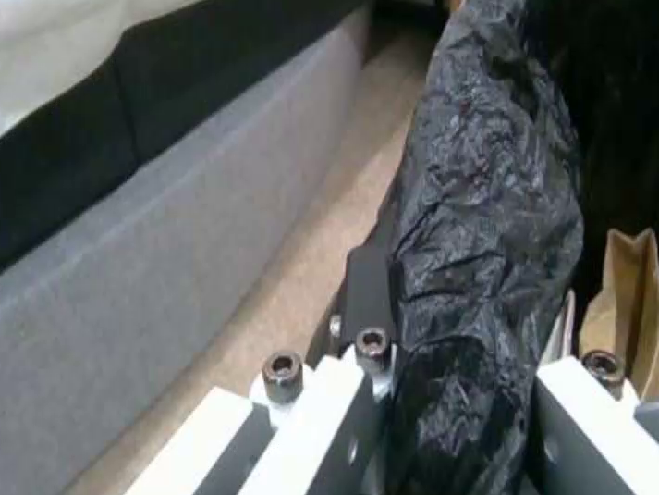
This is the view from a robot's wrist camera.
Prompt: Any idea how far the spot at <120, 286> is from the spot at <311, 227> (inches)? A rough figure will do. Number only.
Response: 13

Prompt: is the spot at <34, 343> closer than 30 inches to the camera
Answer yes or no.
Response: Yes

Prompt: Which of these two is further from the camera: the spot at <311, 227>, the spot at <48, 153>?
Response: spot at <311, 227>

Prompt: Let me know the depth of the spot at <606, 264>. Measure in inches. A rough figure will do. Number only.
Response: 9

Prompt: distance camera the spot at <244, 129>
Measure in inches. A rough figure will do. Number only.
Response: 22

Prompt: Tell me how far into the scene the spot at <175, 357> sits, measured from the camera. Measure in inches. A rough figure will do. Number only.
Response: 21

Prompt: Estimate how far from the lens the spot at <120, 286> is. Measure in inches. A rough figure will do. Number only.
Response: 18

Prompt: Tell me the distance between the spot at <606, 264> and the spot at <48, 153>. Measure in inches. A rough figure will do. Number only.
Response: 16

